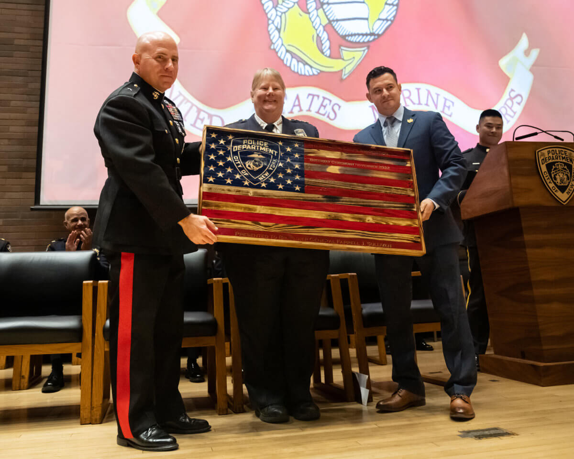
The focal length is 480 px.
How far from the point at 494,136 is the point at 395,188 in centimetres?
208

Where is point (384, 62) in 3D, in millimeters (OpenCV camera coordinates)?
(940, -1615, 4613)

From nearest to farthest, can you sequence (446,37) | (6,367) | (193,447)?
(193,447) → (6,367) → (446,37)

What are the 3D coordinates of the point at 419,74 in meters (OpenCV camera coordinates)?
(1.28, -1.50, 4.63)

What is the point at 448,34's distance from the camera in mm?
4738

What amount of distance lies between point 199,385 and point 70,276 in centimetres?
106

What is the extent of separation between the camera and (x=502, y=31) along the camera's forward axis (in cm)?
486

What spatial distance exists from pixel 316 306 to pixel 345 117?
2.73m

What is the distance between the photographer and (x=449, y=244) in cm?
226

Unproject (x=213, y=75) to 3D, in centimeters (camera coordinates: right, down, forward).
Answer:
(-68, -141, 438)

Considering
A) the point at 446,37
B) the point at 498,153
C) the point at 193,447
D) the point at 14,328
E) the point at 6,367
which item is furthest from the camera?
the point at 446,37

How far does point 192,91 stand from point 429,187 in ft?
9.03

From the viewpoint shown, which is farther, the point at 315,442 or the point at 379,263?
the point at 379,263

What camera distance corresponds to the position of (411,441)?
5.85 feet

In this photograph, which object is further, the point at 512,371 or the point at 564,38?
the point at 564,38

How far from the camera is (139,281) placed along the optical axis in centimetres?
182

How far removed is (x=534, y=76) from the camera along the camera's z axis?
488cm

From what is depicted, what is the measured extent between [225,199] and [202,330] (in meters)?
0.77

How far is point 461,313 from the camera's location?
2232 mm

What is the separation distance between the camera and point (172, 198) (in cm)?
176

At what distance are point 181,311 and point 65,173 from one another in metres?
2.73

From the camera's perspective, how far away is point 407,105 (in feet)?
15.0

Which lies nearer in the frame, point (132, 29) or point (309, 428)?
point (309, 428)
